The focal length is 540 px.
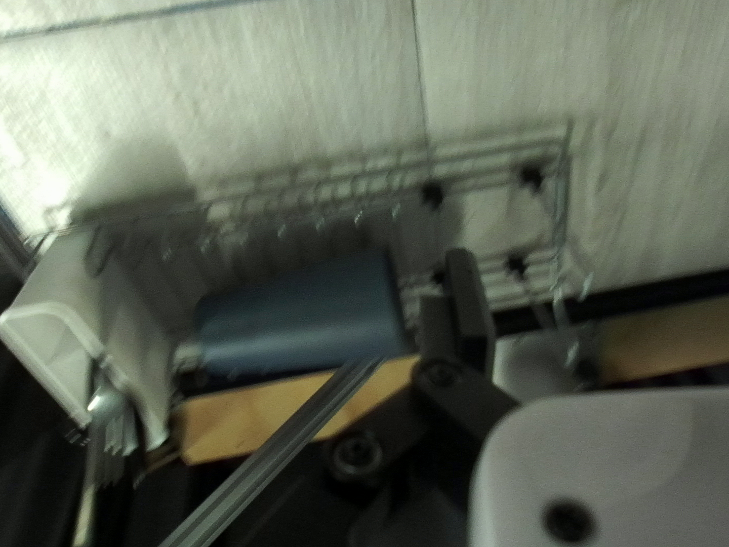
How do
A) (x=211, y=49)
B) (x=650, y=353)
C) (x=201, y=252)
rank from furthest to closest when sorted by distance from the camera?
(x=650, y=353) > (x=201, y=252) > (x=211, y=49)

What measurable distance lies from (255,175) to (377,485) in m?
0.320

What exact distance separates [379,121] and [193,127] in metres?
0.121

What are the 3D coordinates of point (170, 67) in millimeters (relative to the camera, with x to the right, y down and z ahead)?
(-115, -124, 337)

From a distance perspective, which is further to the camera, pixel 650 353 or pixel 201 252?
pixel 650 353

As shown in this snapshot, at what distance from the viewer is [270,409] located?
56.2 cm

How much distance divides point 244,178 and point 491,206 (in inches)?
7.26

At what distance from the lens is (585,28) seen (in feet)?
1.092

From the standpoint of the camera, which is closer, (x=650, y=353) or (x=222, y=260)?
(x=222, y=260)

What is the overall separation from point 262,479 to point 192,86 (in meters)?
0.289

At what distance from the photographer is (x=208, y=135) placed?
0.367 metres

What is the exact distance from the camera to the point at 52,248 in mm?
394

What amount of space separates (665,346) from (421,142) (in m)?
0.381

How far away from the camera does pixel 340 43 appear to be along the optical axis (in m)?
0.333

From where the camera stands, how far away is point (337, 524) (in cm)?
9.0

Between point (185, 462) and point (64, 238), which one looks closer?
point (64, 238)

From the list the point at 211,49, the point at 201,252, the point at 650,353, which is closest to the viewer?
the point at 211,49

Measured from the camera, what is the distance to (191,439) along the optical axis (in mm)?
585

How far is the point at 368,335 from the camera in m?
0.380

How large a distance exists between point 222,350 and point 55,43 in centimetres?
21.5

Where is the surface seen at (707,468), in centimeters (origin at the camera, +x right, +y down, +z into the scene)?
(4.5, 2.6, 6.9)

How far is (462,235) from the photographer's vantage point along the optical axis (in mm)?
434

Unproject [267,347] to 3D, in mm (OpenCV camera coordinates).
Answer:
(-68, 53, 398)
